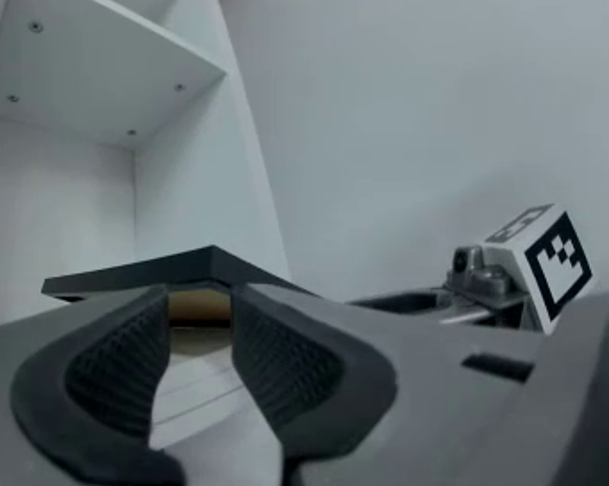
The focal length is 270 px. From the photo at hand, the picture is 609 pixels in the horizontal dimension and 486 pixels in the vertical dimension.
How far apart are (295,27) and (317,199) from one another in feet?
1.68

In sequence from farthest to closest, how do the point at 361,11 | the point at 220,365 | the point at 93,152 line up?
1. the point at 361,11
2. the point at 93,152
3. the point at 220,365

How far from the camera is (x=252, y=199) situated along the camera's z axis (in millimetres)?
273

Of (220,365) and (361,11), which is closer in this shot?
(220,365)

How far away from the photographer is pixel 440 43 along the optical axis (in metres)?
0.48

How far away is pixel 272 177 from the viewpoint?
69.2 cm

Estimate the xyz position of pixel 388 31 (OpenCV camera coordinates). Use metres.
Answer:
(0.235, -0.463, 0.528)

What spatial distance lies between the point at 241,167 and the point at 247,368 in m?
0.22

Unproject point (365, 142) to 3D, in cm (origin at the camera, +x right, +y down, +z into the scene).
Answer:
(14.0, -20.9, 58.0)

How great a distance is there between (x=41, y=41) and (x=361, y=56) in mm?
645

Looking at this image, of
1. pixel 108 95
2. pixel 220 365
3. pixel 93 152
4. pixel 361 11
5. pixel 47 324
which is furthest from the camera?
pixel 361 11

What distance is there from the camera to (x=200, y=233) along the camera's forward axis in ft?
1.02

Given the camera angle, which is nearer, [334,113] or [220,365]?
[220,365]

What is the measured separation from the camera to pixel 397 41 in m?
0.52

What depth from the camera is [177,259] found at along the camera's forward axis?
0.11 meters

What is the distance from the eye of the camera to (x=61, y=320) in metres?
0.06

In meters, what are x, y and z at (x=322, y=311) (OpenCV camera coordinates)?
(0.006, 0.021, 0.088)

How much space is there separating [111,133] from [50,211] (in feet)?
0.52

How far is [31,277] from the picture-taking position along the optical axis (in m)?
0.24

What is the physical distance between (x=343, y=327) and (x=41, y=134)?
445 mm

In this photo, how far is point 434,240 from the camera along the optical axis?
53.2 centimetres

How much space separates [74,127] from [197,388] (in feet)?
1.26
